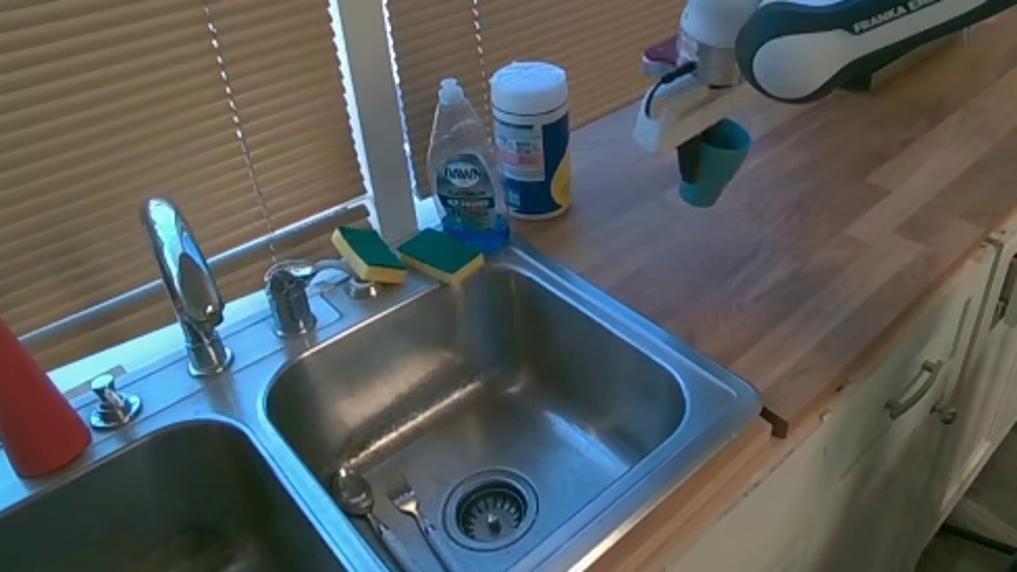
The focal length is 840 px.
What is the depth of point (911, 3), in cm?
69.2
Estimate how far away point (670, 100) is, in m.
0.879
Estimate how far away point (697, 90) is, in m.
0.902
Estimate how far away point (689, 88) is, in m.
0.893
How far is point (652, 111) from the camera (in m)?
0.888
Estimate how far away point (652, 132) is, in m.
0.901
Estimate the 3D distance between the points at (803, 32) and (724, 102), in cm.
23.8
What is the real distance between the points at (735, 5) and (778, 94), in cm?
11.6
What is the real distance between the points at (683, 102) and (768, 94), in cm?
13.7
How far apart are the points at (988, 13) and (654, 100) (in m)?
0.330
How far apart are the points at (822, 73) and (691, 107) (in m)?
0.200
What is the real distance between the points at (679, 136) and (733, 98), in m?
0.091
